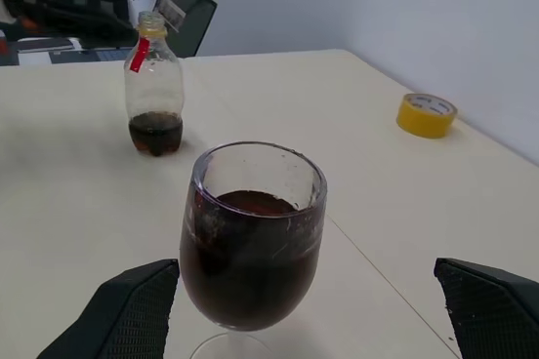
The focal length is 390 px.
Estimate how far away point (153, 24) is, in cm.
37.4
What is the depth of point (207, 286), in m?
0.18
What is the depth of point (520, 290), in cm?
7.4
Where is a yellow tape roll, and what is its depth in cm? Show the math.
Location: (426, 116)
Edge pixels: (400, 107), (450, 124)
Span in pixels = √((450 - 400)² + (124 - 107)²) = 53 px
Actual span ≈ 8.4 cm
Depth = focal length × actual span / span in pixels = 390 × 8.4 / 53 = 61.8 cm
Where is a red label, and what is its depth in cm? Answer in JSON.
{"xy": [144, 43], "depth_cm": 38.1}
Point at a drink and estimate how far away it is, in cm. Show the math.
Location: (154, 131)
Edge pixels: (130, 133), (182, 133)
Span in pixels = 182 - 130 = 52 px
Actual span ≈ 5.8 cm
Depth = focal length × actual span / span in pixels = 390 × 5.8 / 52 = 43.5 cm
